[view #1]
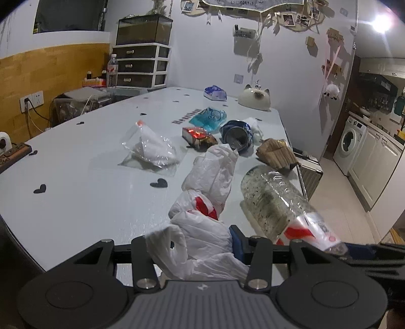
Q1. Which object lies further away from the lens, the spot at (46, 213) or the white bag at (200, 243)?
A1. Of the two, the spot at (46, 213) and the white bag at (200, 243), the farther is the spot at (46, 213).

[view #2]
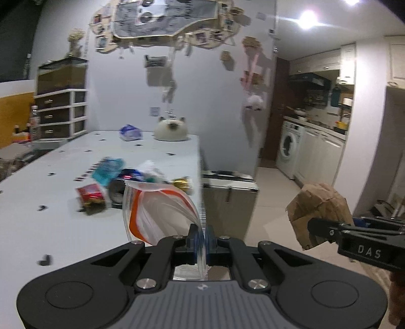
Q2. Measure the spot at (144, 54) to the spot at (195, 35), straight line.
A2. The segment joining the spot at (144, 54) and the spot at (195, 35) has a length of 12.6in.

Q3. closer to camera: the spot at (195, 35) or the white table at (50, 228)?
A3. Out of the spot at (195, 35) and the white table at (50, 228), closest to the camera is the white table at (50, 228).

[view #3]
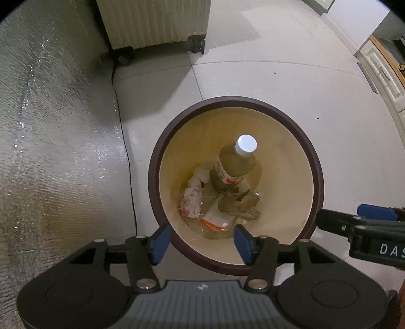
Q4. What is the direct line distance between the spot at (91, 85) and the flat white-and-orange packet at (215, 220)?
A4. The estimated distance from the flat white-and-orange packet at (215, 220) to the spot at (91, 85) is 16.9in.

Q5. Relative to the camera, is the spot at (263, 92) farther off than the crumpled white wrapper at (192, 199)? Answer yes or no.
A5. yes

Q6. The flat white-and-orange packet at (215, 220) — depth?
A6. The flat white-and-orange packet at (215, 220) has a depth from the camera of 17.4in.

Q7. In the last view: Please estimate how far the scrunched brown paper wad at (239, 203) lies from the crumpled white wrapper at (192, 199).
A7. The distance separating the scrunched brown paper wad at (239, 203) and the crumpled white wrapper at (192, 199) is roughly 4.4in.

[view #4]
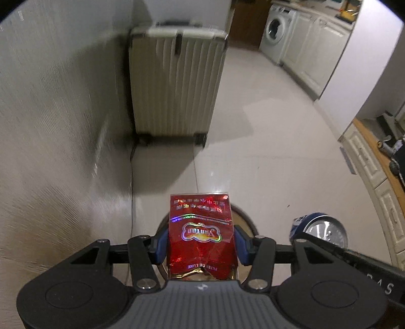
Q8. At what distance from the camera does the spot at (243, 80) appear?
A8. Seen from the camera, the spot at (243, 80) lies at a depth of 55.8in.

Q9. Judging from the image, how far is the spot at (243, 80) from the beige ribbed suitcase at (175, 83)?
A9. distance from the spot at (243, 80) to the beige ribbed suitcase at (175, 83) is roughly 41.4in

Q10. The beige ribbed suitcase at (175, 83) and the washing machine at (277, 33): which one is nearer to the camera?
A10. From the camera's viewpoint, the closer of the beige ribbed suitcase at (175, 83) and the washing machine at (277, 33) is the beige ribbed suitcase.

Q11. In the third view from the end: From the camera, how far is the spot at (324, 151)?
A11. Relative to the camera, the spot at (324, 151) sits at a depth of 73.0in.

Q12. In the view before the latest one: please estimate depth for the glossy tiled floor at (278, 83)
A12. The camera depth at the glossy tiled floor at (278, 83) is 23.3in.

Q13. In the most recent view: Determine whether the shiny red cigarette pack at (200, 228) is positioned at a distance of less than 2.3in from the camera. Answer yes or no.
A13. no

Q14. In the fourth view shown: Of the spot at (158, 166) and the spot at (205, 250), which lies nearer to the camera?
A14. In the depth comparison of the spot at (158, 166) and the spot at (205, 250), the closer one is the spot at (205, 250).

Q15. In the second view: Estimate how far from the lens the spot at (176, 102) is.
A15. The camera depth at the spot at (176, 102) is 40.3in.

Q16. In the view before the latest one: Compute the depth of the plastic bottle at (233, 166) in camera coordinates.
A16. Looking through the camera, the plastic bottle at (233, 166) is about 12.6in away.

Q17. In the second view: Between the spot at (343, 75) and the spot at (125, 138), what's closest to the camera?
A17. From the camera's viewpoint, the closer of the spot at (343, 75) and the spot at (125, 138) is the spot at (125, 138).

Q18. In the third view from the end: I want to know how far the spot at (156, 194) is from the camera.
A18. Along the camera's viewing axis, the spot at (156, 194) is 6.0in out.

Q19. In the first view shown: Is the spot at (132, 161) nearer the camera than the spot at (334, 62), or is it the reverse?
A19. In the comparison between the spot at (132, 161) and the spot at (334, 62), the closer to the camera is the spot at (132, 161).

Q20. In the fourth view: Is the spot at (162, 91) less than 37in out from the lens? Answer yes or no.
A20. yes

